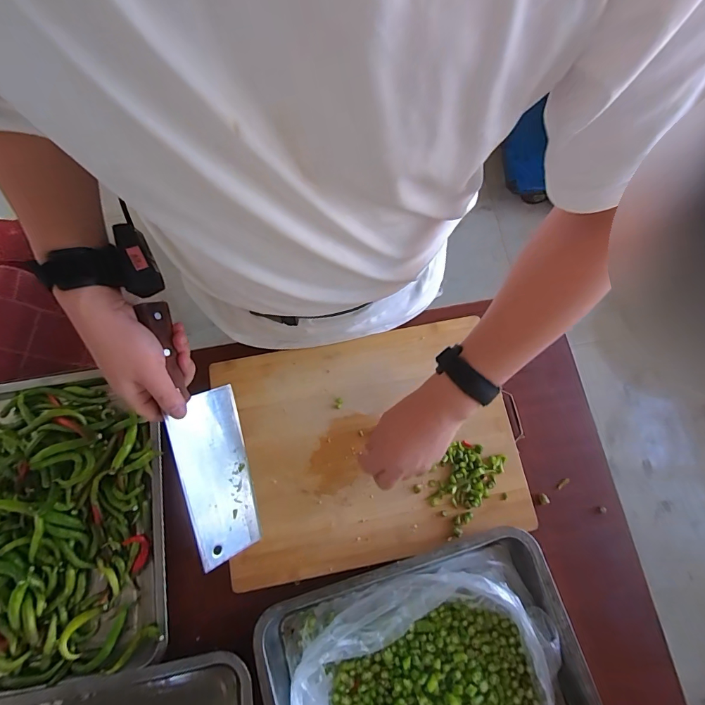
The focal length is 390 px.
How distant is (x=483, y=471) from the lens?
0.518 meters

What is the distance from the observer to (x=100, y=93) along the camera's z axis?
191mm

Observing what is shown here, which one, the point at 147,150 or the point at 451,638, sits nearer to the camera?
the point at 147,150

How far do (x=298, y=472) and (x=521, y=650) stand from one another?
0.349m

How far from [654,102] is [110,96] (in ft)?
0.896

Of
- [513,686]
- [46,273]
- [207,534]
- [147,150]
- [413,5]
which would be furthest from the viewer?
[513,686]

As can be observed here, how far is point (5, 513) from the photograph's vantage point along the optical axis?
49.2 cm

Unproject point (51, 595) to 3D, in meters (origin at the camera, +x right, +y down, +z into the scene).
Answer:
(-0.374, 0.301, 0.487)

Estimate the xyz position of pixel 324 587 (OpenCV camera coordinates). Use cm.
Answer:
(-3.4, 28.8, 48.2)

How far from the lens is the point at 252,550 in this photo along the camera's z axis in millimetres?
494

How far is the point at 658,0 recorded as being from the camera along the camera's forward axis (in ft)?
0.506

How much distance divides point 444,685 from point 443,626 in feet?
0.199

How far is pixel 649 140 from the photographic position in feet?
0.723

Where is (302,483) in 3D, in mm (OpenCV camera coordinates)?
(-67, 175, 523)

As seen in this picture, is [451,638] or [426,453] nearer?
[426,453]

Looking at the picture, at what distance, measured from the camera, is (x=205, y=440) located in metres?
0.440

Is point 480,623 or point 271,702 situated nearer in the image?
point 271,702

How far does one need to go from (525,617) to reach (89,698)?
20.53 inches

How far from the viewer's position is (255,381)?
55.8 cm

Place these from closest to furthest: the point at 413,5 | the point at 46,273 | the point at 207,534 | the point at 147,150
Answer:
the point at 413,5 → the point at 147,150 → the point at 46,273 → the point at 207,534

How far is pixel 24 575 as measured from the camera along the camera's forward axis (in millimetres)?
470

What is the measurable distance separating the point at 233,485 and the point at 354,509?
161 mm

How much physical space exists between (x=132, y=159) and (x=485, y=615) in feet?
1.941
